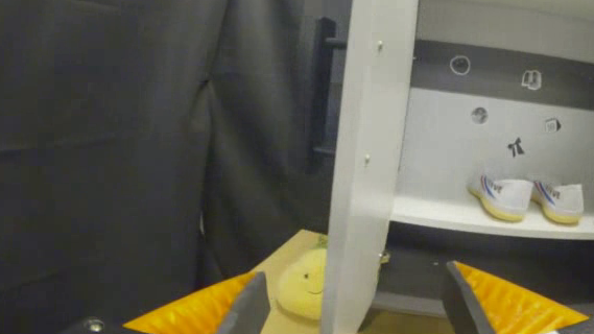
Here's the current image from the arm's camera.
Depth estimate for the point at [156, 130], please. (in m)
Approx. 0.918 metres.
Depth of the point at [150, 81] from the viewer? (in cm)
Approx. 85.1 centimetres.
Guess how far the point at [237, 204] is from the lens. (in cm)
Approx. 109.6 centimetres.
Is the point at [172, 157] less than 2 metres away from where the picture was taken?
Yes.
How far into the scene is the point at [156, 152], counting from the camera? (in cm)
Approx. 93.8 centimetres.
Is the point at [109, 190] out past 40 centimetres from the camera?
Yes.
